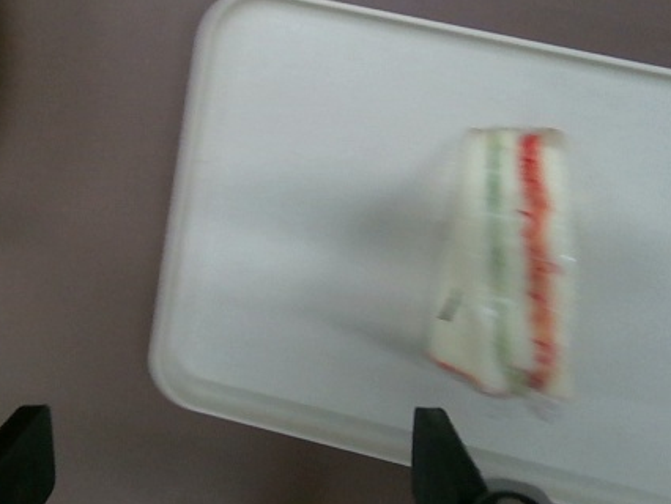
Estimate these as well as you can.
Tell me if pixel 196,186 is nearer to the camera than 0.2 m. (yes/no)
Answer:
no
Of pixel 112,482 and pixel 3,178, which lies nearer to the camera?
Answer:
I'd say pixel 3,178.
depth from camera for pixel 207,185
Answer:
0.365 m.
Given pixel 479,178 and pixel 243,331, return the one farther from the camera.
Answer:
Looks like pixel 243,331.
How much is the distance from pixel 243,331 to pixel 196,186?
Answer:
Just about 0.098 m.
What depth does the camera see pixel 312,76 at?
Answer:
Pixel 312,76 sits about 0.343 m away.
